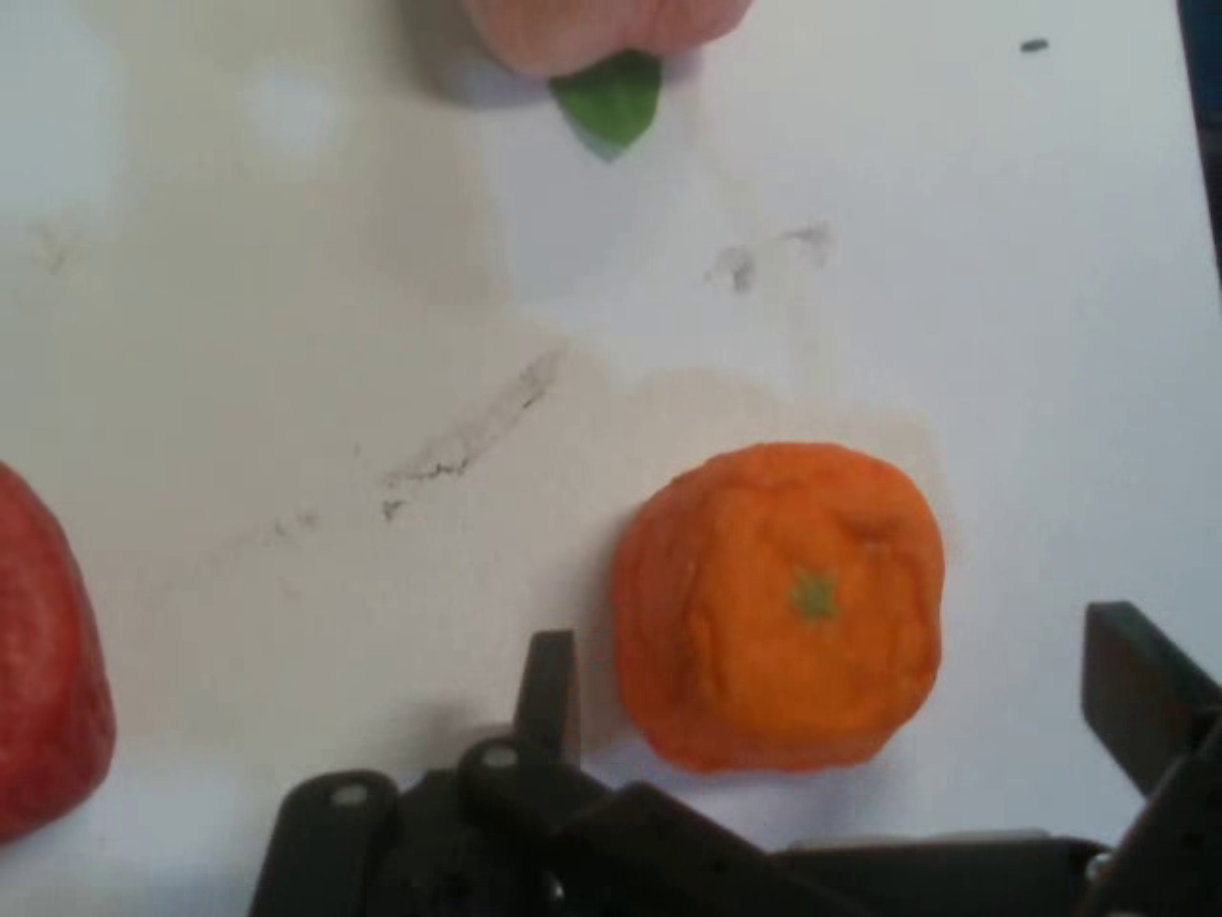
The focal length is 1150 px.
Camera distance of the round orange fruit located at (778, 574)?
About 7.7 inches
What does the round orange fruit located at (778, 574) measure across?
About 2.3 inches
